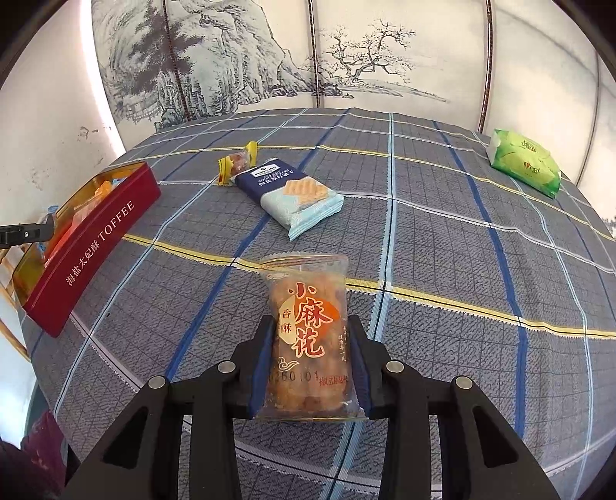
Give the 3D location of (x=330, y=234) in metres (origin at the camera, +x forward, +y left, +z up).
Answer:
(0.182, -0.017, 0.020)

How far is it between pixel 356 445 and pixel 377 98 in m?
0.728

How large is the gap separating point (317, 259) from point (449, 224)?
0.437 ft

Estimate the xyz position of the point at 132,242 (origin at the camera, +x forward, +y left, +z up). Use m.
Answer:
(0.199, 0.187, 0.019)

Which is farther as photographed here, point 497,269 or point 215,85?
point 215,85

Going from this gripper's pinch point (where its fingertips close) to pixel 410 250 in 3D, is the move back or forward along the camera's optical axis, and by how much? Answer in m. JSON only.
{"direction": "forward", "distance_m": 0.036}

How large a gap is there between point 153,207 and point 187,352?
207 mm

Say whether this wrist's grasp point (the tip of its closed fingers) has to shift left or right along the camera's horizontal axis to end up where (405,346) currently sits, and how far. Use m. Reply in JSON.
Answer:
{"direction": "right", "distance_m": 0.052}

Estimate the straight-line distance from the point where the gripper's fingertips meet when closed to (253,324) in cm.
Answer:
3.4

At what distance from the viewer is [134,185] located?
212mm

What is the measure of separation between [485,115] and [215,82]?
84.5 cm

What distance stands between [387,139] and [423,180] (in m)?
0.137

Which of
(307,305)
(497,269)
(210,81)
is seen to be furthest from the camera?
(210,81)

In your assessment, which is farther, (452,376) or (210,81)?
(210,81)

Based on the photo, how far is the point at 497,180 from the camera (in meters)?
0.242

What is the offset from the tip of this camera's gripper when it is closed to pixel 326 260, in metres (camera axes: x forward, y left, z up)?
(0.006, -0.009, 0.036)

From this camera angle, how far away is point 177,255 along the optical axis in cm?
17.9

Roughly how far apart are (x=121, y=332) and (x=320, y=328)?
0.149 meters

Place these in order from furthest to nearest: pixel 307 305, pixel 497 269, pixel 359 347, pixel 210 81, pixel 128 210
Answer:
pixel 210 81, pixel 128 210, pixel 497 269, pixel 307 305, pixel 359 347

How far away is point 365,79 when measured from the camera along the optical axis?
504 millimetres

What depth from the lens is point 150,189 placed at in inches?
9.47

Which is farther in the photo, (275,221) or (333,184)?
(333,184)

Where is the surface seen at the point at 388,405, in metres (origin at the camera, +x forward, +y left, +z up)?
(0.061, -0.025, -0.045)

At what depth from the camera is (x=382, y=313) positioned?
5.24 inches

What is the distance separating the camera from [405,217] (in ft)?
0.624

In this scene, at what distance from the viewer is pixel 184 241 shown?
0.191 meters

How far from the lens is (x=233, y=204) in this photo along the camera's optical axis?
221mm
